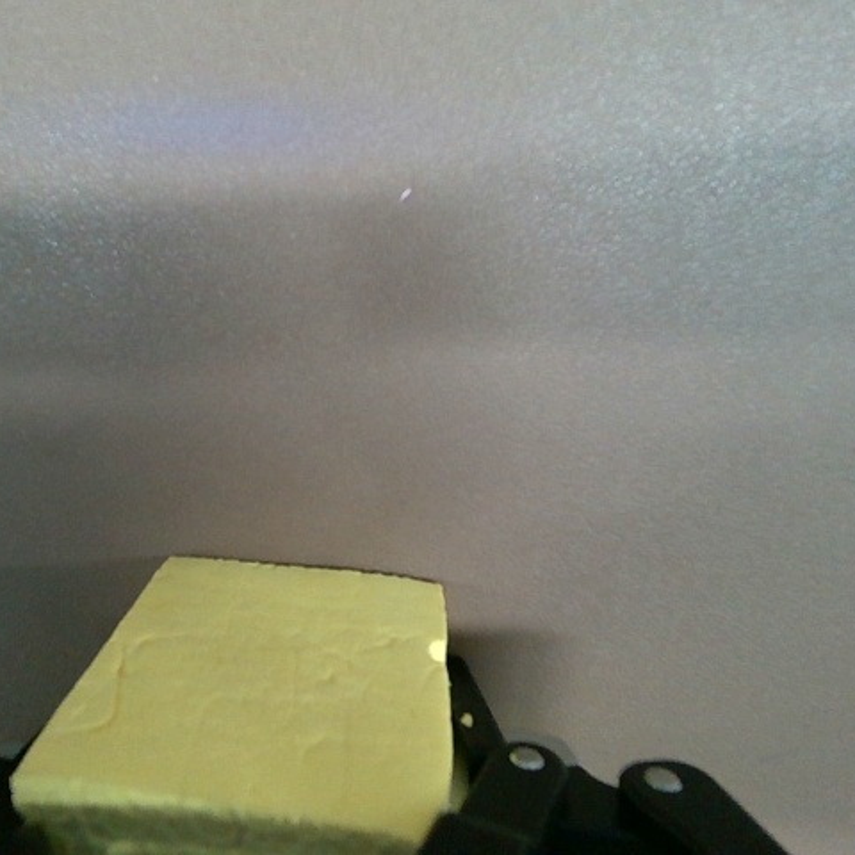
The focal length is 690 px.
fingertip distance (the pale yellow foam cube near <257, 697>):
6.0 cm.
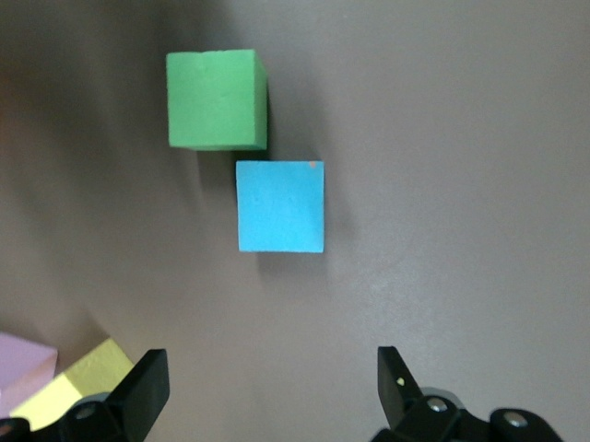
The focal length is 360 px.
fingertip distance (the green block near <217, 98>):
16.5 cm.
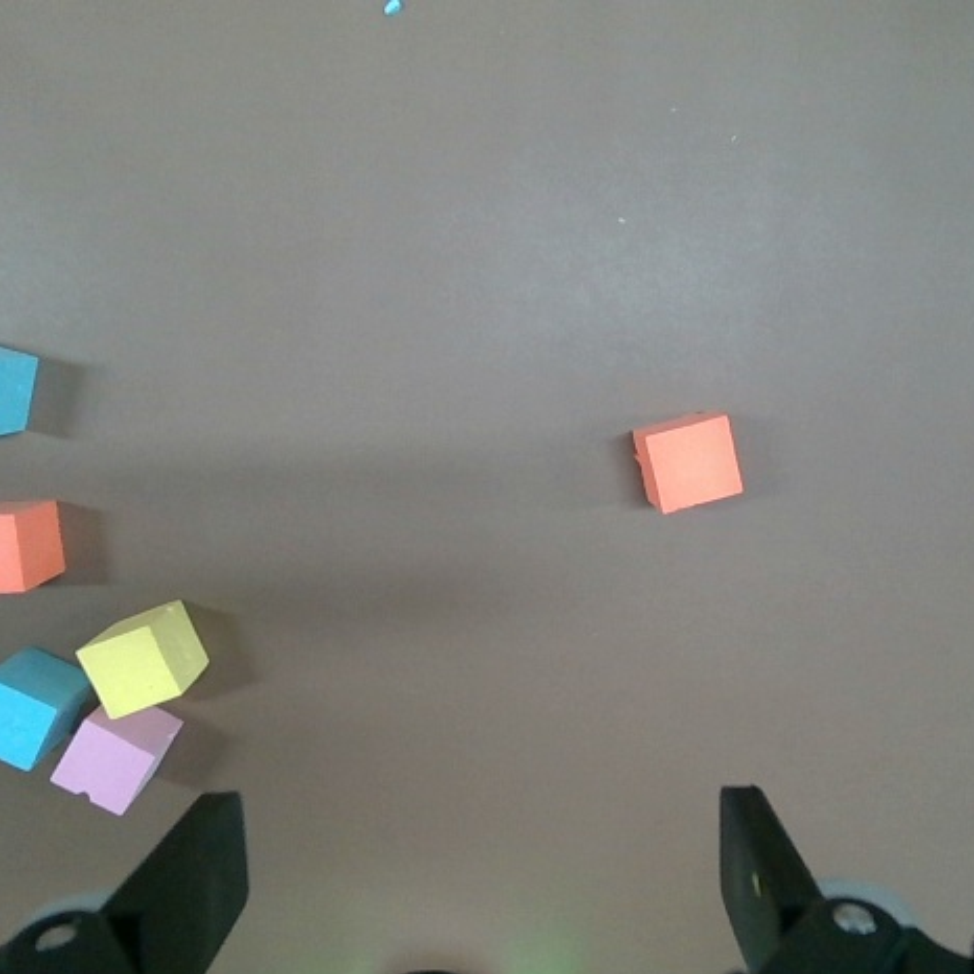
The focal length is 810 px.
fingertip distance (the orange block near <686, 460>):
44.7 cm.
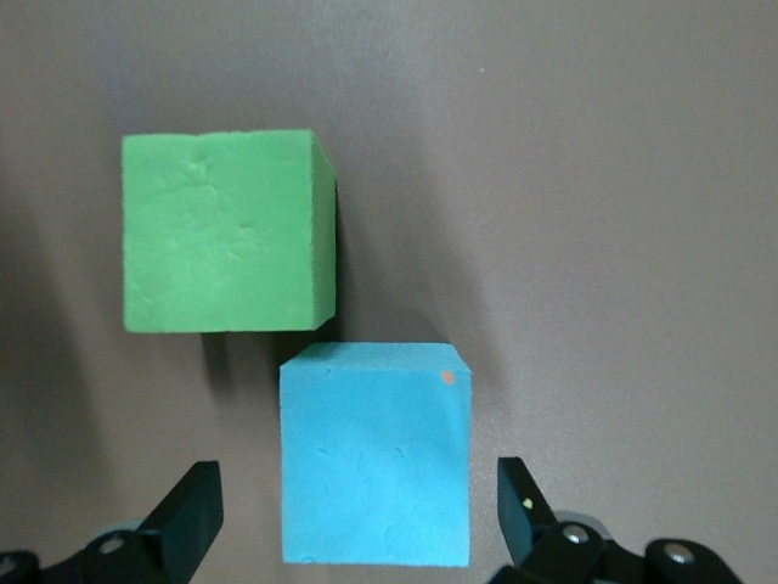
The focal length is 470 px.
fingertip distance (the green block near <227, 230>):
9.1 cm.
